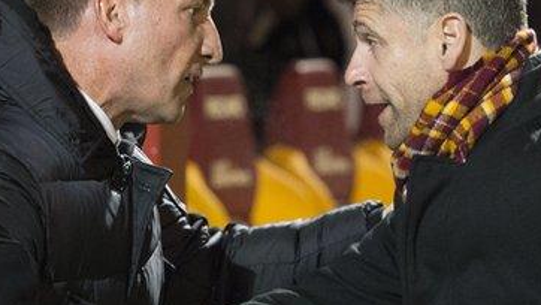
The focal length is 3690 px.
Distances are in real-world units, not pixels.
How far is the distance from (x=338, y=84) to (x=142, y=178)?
7453mm

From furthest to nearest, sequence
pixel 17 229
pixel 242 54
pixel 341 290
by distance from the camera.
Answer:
pixel 242 54 > pixel 341 290 > pixel 17 229

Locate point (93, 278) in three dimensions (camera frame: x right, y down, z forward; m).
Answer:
(-0.26, 0.19, 5.43)

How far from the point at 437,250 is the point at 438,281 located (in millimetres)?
50

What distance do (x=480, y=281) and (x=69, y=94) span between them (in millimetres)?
670

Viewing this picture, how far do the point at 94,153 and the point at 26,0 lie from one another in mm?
285

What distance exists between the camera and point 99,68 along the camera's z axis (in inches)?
225

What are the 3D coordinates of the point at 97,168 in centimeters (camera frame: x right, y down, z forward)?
(-26, 2, 553)

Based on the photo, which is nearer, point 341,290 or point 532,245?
point 532,245

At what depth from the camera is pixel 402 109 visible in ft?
18.8

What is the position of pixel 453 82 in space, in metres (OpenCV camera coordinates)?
(0.27, -0.10, 5.52)

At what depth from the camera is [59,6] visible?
5640mm

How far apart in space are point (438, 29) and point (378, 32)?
0.51ft

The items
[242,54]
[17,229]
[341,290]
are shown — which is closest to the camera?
[17,229]

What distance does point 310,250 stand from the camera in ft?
22.4

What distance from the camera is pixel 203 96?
10.9m

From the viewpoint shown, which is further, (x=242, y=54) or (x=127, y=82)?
(x=242, y=54)

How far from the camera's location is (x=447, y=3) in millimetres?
5567

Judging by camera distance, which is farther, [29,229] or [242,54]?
[242,54]

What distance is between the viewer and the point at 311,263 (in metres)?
6.81

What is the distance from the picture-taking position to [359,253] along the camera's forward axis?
21.1 ft

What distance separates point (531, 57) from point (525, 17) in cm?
10

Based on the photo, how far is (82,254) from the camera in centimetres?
538
